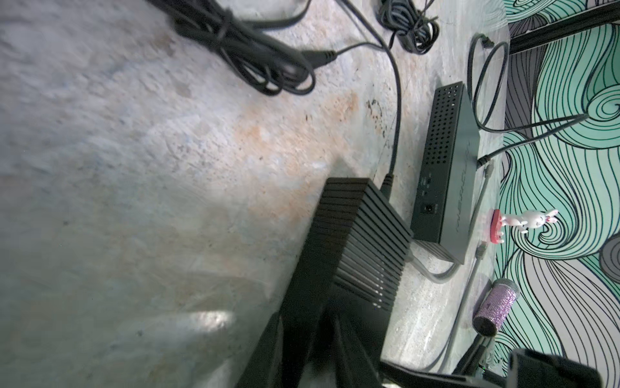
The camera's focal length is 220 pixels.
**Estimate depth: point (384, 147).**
16.9 centimetres

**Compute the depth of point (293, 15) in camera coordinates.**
10.6 centimetres

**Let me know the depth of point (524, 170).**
60.7 centimetres

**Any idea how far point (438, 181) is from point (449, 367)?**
29.5 centimetres

